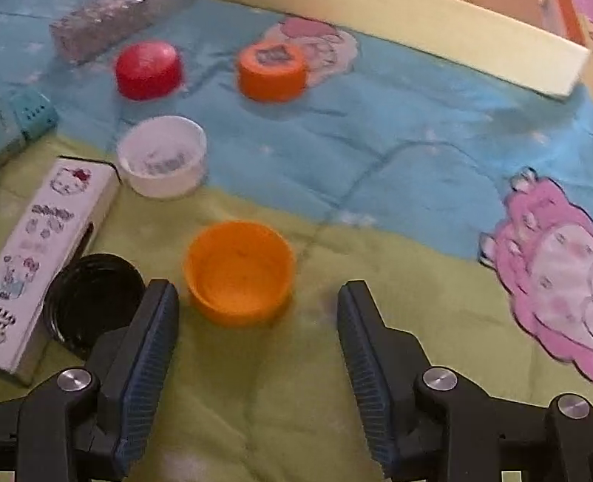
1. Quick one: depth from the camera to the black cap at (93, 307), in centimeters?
11.6cm
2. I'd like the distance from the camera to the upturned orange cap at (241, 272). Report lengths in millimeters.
129mm
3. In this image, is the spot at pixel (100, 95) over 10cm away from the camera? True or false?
true
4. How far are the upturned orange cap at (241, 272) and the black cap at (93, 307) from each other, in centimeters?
4.3cm
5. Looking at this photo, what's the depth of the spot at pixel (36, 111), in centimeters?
15.7cm
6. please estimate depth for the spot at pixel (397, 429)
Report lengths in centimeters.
7.6cm
